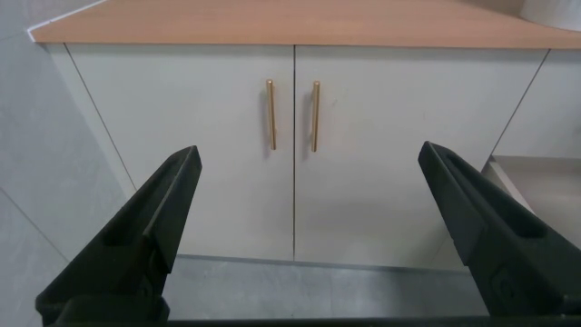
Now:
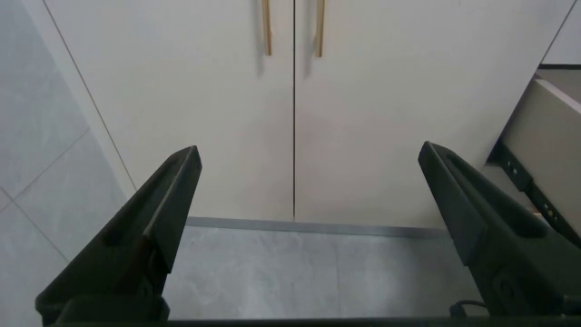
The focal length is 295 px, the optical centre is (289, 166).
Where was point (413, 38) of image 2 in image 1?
[389, 137]
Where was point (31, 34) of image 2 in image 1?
[82, 130]
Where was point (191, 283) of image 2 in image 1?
[204, 314]
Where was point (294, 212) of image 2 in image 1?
[294, 253]
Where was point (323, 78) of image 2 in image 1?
[318, 161]
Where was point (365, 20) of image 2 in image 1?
[350, 125]
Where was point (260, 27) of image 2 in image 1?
[267, 128]
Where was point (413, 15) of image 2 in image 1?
[388, 122]
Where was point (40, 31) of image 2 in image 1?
[88, 126]
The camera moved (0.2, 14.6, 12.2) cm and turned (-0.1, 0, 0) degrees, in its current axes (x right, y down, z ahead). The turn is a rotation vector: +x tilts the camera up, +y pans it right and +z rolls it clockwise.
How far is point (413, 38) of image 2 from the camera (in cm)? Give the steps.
Same point in image 1: (389, 137)
Lens distortion: small
Without the rotation = (389, 137) rotated by (0.1, 0, 0) degrees = (389, 136)
Shift in y = 136 - 38 = 98 px
Pixels from centre = 136 - 166 = -30 px
Depth = (focal length · move down - pixels from centre · move ahead) / shift = (295 · 14.6 - (-30) · 12.2) / 98 = (4307 - (-366)) / 98 = 4673 / 98 = 47.7 cm
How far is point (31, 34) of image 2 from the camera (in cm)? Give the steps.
Same point in image 1: (82, 130)
Lens distortion: too large to triangulate
Depth by eye ≈ 48.8 cm
